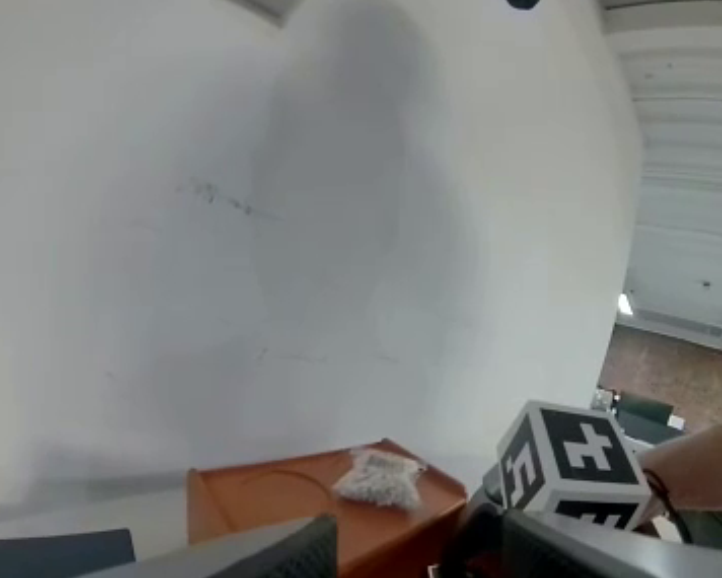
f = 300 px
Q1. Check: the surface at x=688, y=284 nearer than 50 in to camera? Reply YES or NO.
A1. NO.

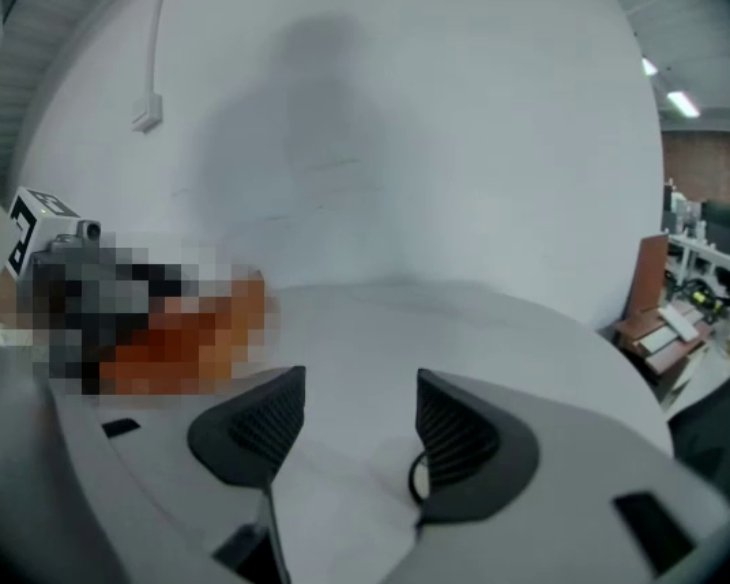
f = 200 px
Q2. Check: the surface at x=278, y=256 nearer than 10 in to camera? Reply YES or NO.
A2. NO.

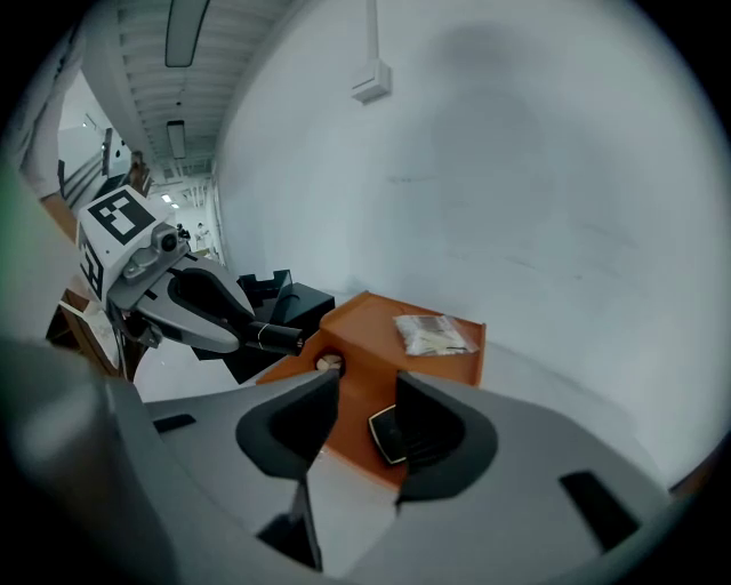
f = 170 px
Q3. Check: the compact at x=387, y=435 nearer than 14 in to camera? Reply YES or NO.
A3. YES.

